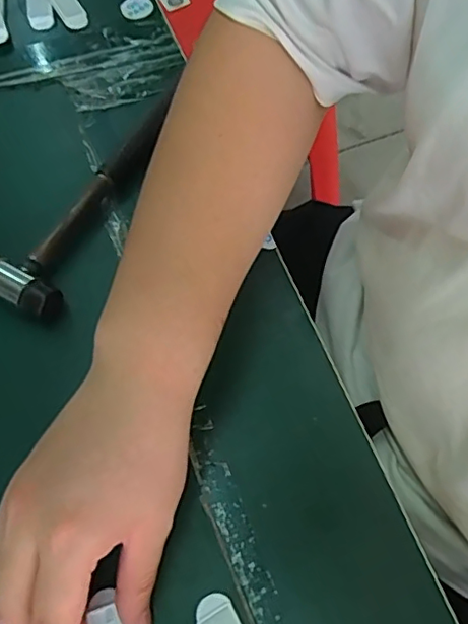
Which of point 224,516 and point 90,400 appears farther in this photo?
point 224,516

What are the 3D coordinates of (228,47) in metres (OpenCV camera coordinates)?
(-0.002, -0.151, 0.322)

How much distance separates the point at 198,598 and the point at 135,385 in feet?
0.393

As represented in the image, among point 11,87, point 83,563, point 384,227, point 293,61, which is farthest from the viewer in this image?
point 11,87

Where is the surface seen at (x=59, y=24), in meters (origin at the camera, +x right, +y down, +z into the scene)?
(-0.147, -0.244, 0.491)

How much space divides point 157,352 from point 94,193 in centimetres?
16.1

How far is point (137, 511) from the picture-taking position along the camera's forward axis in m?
0.271

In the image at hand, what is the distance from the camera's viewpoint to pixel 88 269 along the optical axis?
400 mm

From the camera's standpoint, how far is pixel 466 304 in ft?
0.905

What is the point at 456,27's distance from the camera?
0.224 m

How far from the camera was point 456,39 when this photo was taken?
224mm

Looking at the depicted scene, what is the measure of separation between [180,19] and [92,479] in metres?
0.805

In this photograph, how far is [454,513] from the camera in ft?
1.009

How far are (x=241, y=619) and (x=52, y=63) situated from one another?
42.4cm

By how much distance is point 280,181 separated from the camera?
334 millimetres

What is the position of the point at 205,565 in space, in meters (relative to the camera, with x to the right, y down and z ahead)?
(-0.014, 0.135, 0.311)

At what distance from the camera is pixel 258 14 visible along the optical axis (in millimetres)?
308

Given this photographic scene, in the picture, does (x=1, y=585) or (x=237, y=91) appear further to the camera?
(x=237, y=91)

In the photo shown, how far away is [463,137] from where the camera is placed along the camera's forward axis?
8.96 inches

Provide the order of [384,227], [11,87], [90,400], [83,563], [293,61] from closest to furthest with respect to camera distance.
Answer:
[83,563], [90,400], [293,61], [384,227], [11,87]

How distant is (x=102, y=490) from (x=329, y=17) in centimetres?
25.5

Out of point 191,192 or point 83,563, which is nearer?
point 83,563

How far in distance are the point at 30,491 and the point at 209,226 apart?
15.2 centimetres
